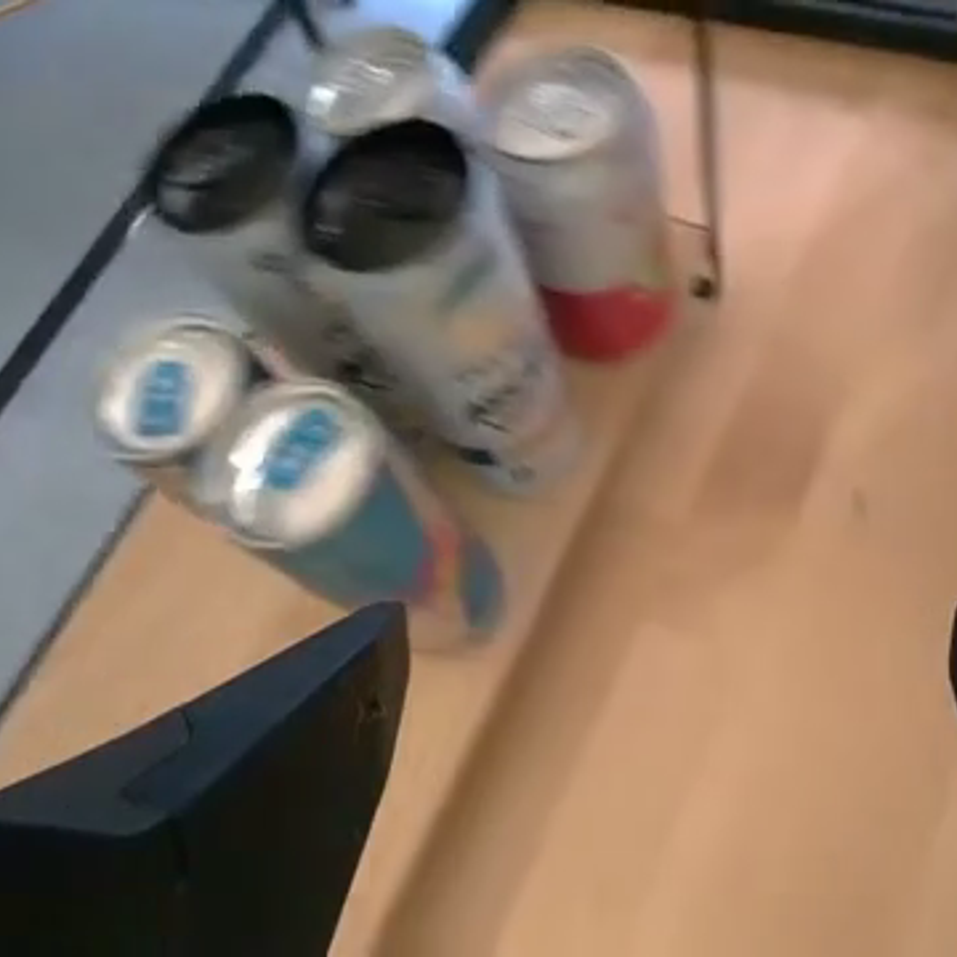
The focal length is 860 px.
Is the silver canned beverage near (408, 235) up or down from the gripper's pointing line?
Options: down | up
up
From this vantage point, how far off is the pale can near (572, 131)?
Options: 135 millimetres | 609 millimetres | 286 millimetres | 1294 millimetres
286 millimetres
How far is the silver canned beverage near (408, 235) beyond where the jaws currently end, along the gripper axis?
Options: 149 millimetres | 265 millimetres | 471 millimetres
149 millimetres
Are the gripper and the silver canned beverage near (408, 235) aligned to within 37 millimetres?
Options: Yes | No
No
